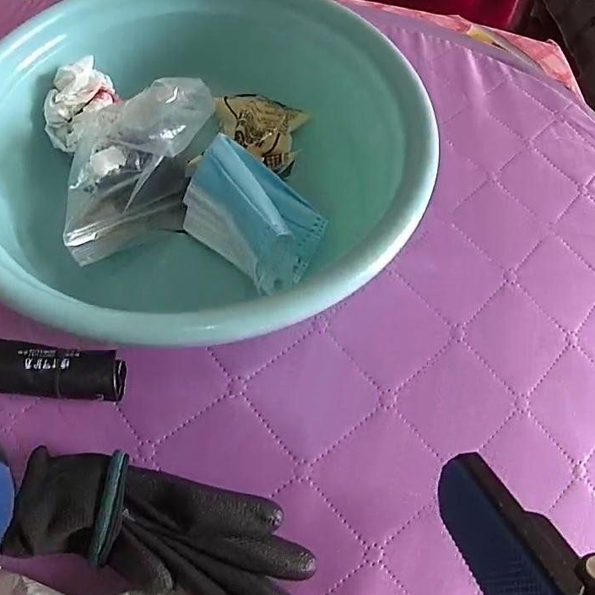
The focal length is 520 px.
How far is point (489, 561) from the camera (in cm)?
8.2
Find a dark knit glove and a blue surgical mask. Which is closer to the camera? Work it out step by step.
Dark knit glove: pixel (165, 532), depth: about 22.5 cm
Blue surgical mask: pixel (246, 212), depth: about 25.5 cm
Compare the depths: 22.5 < 25.5
Closer: dark knit glove
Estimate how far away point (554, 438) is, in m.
0.26
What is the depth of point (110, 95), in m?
0.32
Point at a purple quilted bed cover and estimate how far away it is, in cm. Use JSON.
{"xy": [541, 329], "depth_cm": 28.7}
